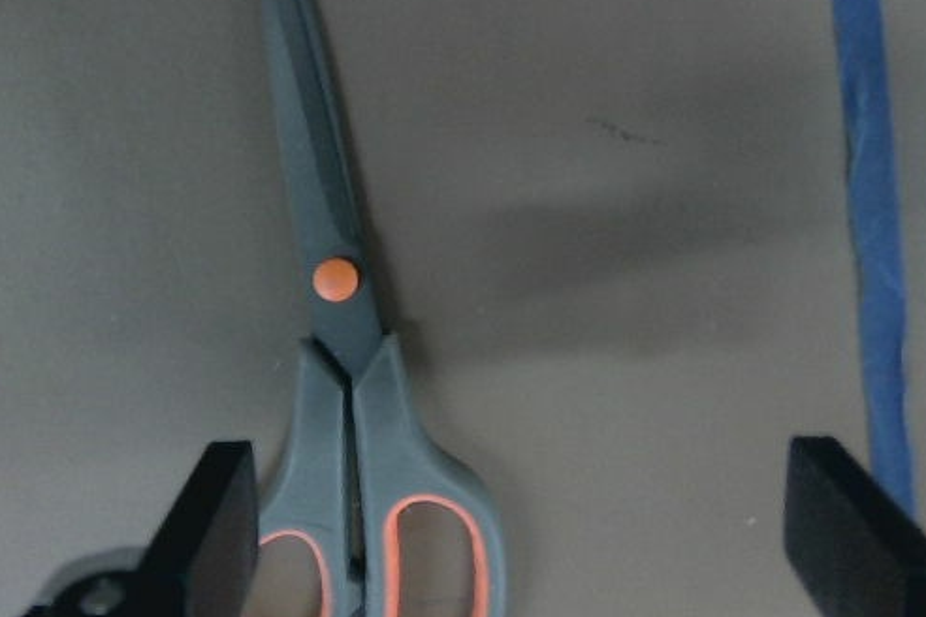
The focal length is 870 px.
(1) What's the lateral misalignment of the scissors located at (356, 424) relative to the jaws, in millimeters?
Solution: Around 33 mm left.
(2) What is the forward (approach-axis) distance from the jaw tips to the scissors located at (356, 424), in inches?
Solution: 1.6 in forward.
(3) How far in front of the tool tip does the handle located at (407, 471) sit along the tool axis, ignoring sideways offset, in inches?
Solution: Close to 1.6 in.
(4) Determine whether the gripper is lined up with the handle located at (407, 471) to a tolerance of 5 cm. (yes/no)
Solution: Yes
